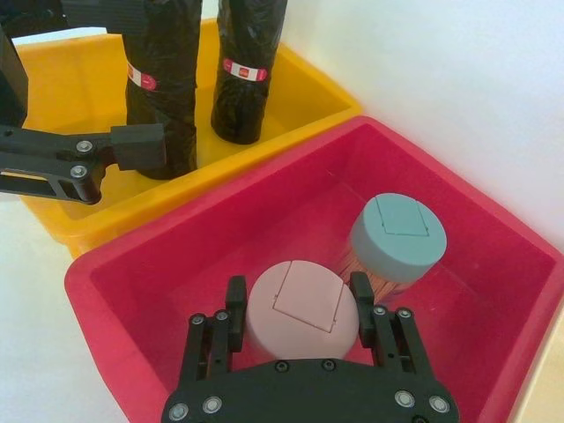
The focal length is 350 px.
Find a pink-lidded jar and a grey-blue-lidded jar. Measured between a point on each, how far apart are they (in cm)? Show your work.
Pink-lidded jar: at (300, 308), depth ≈ 13.4 cm
Grey-blue-lidded jar: at (397, 239), depth ≈ 17.7 cm
Difference across the image ≈ 5.7 cm
Depth difference = 17.7 - 13.4 = 4.3 cm
Distance = sqrt(difference across the image^2 + depth difference^2) = sqrt(5.7^2 + 4.3^2) = 7.1 cm
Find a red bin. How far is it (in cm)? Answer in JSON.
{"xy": [133, 292], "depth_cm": 18.8}
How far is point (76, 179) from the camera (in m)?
0.110
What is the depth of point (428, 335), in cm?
23.2
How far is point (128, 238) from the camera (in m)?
0.164
